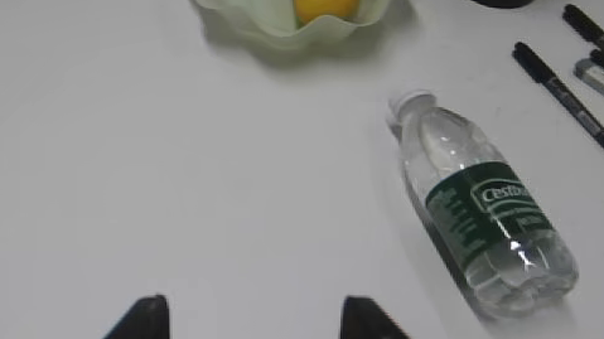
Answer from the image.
Side to side, the width of the bottle seen at (517,264) is about 5.6 cm.
From where the picture was taken, the bottle seen at (517,264) is about 34.8 cm away.
In the real world, the longest dimension of the bottle seen at (517,264) is about 16.4 cm.
The photo places the pen seen at (525,56) at a depth of 51.8 cm.
The straight-line distance between the pen seen at (525,56) and the bottle seen at (517,264) is 24.0 cm.
